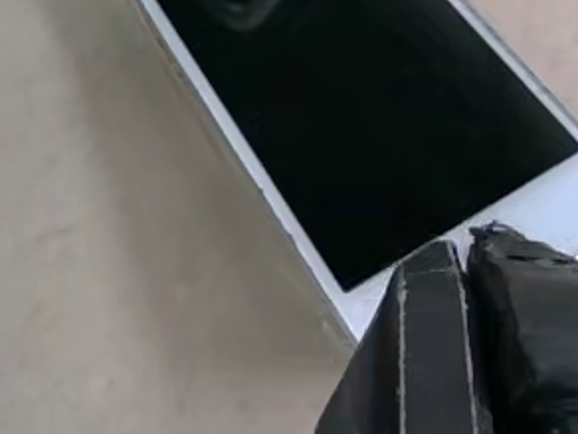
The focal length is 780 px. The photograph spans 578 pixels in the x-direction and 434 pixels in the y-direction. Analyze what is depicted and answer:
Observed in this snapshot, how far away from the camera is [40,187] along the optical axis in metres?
0.167

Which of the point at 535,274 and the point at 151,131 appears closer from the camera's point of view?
the point at 535,274

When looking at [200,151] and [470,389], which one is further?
[200,151]

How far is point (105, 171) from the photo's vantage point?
0.167m

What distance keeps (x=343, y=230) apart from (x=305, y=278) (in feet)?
0.038

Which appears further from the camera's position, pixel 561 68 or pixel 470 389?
pixel 561 68

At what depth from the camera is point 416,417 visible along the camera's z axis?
62 millimetres

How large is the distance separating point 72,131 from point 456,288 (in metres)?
0.116

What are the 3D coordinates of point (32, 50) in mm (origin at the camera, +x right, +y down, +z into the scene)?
(-57, -37, 182)

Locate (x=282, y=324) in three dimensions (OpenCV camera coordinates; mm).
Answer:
(-1, 20, 147)

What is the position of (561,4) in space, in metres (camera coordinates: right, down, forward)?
(0.060, -0.047, 0.166)

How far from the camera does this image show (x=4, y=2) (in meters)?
0.189

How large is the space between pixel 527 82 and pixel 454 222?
3.6cm

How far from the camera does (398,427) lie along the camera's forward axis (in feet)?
0.204

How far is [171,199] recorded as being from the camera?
0.530 ft

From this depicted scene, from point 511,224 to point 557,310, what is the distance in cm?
7.6

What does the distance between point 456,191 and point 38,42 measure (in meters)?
0.101

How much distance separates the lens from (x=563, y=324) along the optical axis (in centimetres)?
6.8

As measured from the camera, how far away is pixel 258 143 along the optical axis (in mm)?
160

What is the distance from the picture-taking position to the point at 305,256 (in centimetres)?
14.9

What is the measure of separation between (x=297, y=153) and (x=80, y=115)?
0.050 m
